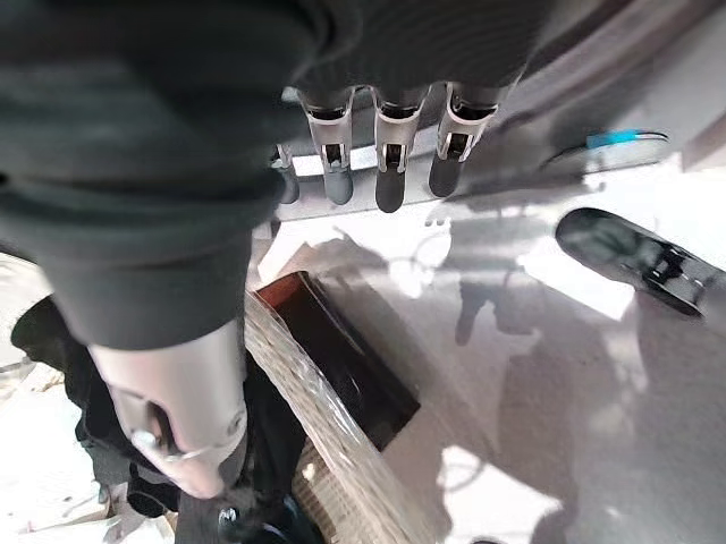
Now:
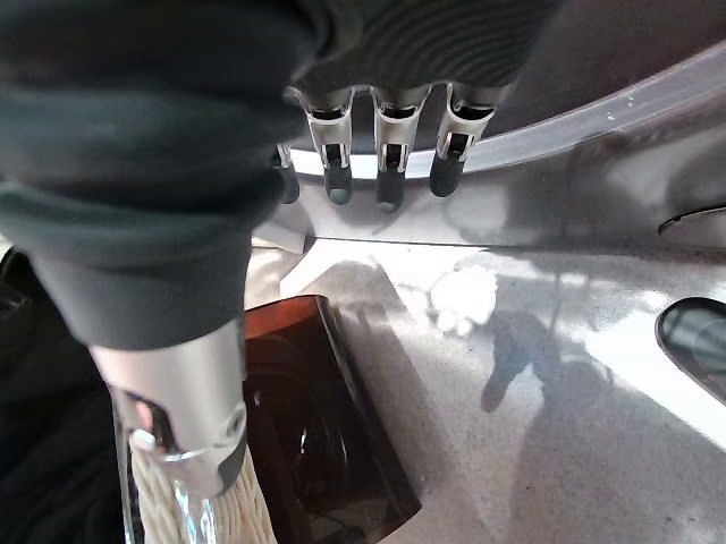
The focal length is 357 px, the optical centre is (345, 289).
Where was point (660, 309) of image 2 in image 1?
[556, 223]
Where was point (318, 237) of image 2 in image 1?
[281, 220]
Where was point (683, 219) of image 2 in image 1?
[554, 162]
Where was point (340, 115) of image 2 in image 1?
on the gripper
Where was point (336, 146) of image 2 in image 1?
on the gripper
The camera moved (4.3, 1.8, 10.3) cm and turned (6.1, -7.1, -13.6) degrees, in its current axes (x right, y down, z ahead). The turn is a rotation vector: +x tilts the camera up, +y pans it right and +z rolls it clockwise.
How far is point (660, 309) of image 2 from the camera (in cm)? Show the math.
Same point in image 1: (556, 223)
Lens distortion: small
Without the rotation = (556, 223) rotated by (-6.1, 7.1, 13.6) degrees = (625, 318)
Parallax in x = 625 - 660 = -35 px
Pixels from centre = 625 - 345 = 280 px
Depth = (focal length * move right - pixels from centre * move ahead) / parallax = (357 * 4.3 - 280 * 10.3) / (-35) = (1535.1 - 2884) / (-35) = -1348.9 / (-35) = 38.5 cm
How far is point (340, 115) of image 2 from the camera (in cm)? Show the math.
Same point in image 1: it moves with the camera, so can't triangulate
Depth ~ 14.0 cm
